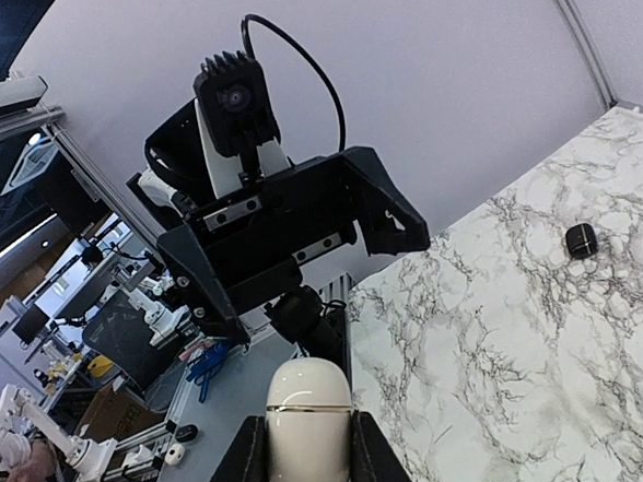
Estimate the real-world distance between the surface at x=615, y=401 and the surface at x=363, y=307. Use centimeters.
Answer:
approx 48.2 centimeters
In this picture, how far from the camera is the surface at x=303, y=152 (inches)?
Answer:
I'd say 28.5 inches.
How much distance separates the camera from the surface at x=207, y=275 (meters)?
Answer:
It's roughly 0.165 meters from the lens.
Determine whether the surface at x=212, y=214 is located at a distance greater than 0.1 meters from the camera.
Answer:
Yes.
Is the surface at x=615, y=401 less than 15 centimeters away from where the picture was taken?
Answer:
No.
